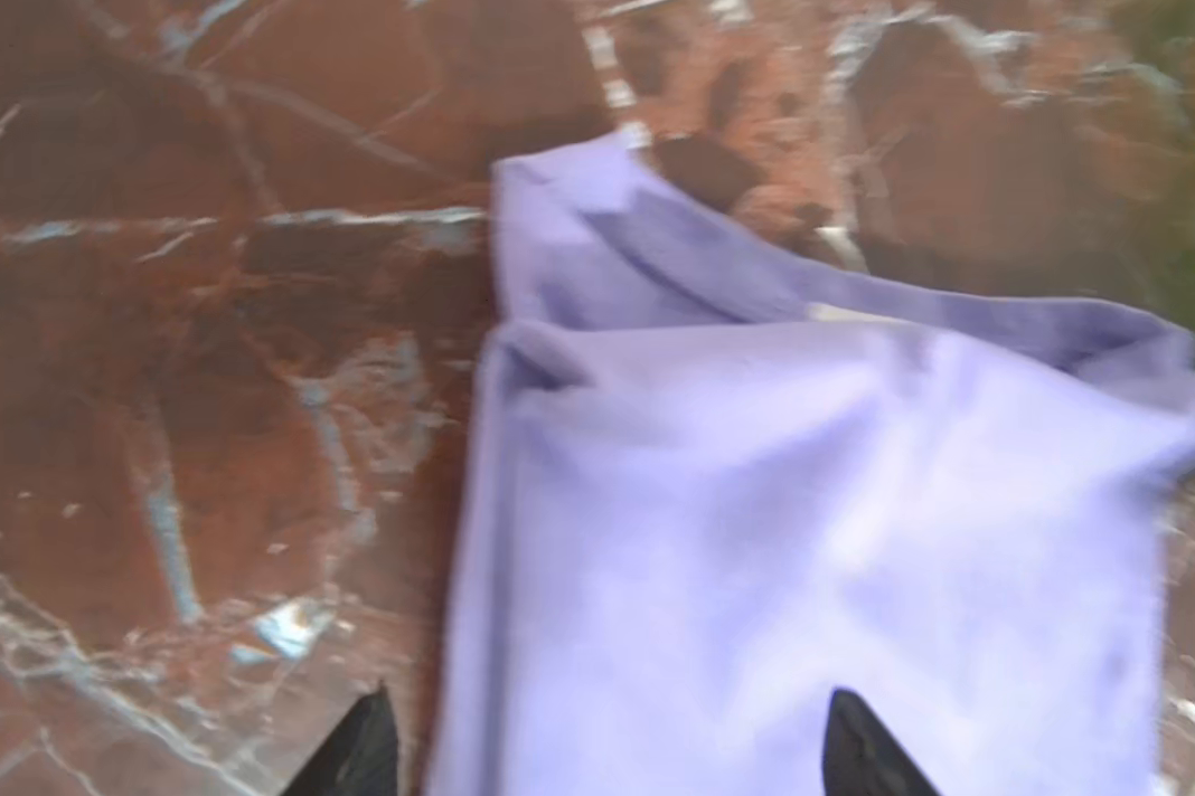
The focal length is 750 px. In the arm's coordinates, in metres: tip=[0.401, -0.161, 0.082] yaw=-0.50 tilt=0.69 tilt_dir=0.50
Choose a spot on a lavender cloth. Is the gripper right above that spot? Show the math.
Lavender cloth: pixel (796, 468)
Where the gripper would land: (477, 614)
Offset right in the image ≈ 0.066 m
Offset up in the image ≈ 0.026 m
Image right, in the arm's axes = (cos(yaw), sin(yaw)) = (cos(-0.50), sin(-0.50)) = (0.878, -0.479)
Image up, in the arm's axes = (-sin(yaw), cos(yaw)) = (0.479, 0.878)
Move = offset right · image right + offset up · image up = 0.066 · (0.878, -0.479) + 0.026 · (0.479, 0.878) = (0.070, -0.009) m
New position = tip + move = (0.401, -0.161) + (0.070, -0.009) = (0.471, -0.170) m
Length of the move = √(0.070² + (-0.009)²) = 0.071 m
Lined up (within 0.02 m)? 0.071 ≥ 0.02, so no
